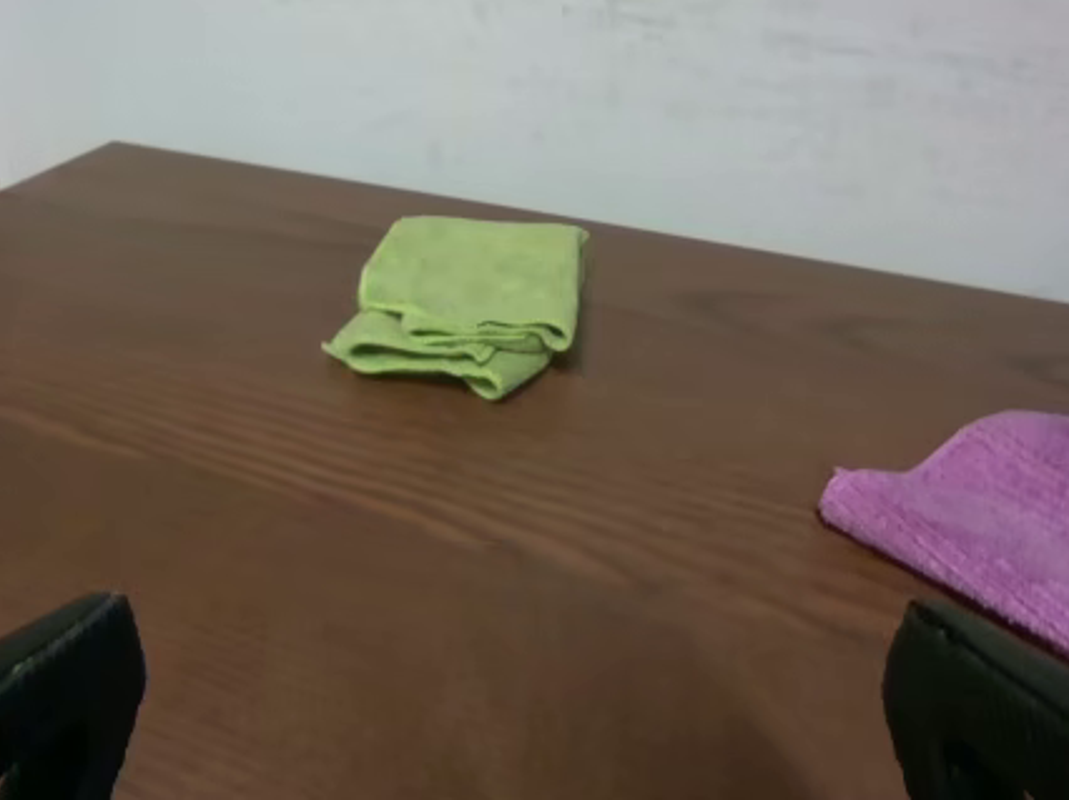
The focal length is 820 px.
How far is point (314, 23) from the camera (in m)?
0.650
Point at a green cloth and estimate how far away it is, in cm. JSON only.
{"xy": [470, 282], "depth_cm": 45.1}
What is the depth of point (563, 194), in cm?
65.4
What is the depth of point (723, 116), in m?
0.590
